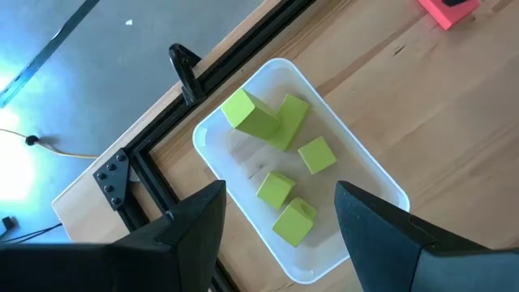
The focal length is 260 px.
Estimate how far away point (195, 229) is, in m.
0.07
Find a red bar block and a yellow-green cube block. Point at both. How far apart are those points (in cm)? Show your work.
Red bar block: pixel (448, 15), depth ≈ 25.9 cm
Yellow-green cube block: pixel (294, 223), depth ≈ 24.5 cm
Difference across the image ≈ 25.5 cm
Depth difference = 25.9 - 24.5 = 1.4 cm
Total distance = sqrt(difference across the image^2 + depth difference^2) = sqrt(25.5^2 + 1.4^2) = 25.5 cm
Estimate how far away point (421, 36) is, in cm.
27.8
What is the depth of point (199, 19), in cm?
132.5
